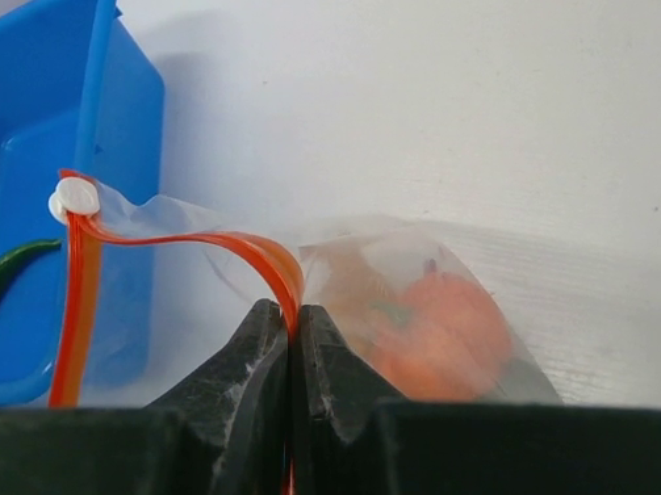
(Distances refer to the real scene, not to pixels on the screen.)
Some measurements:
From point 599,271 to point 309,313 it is twenty-nine centimetres.
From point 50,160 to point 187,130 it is nineteen centimetres.
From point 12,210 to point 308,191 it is thirty-seven centimetres.
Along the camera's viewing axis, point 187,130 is fifty-six centimetres out.
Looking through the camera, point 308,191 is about forty-eight centimetres away.
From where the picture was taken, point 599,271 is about thirty-seven centimetres away.
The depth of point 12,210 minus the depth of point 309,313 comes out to forty-nine centimetres.
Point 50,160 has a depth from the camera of sixty-three centimetres.
